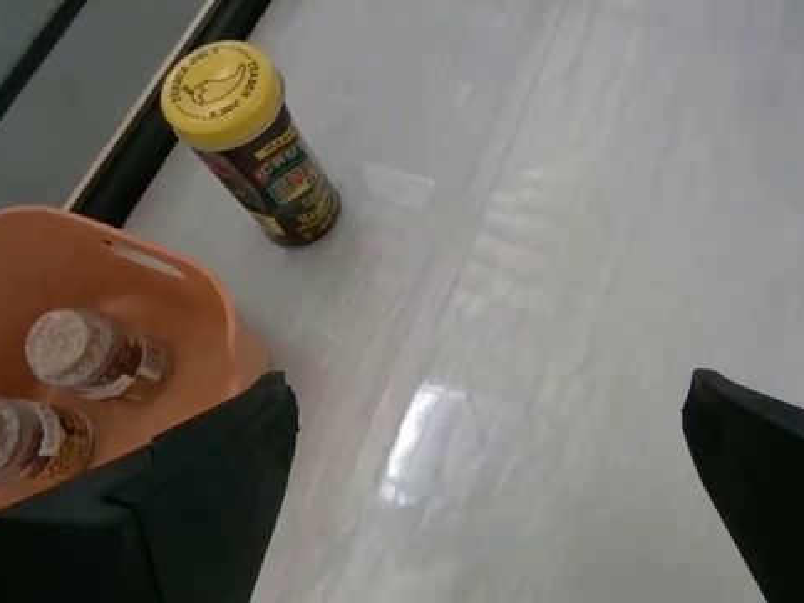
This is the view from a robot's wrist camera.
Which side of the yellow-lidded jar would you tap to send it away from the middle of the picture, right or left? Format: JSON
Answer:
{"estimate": "right"}
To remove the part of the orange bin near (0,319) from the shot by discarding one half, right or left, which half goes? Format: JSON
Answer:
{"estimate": "left"}
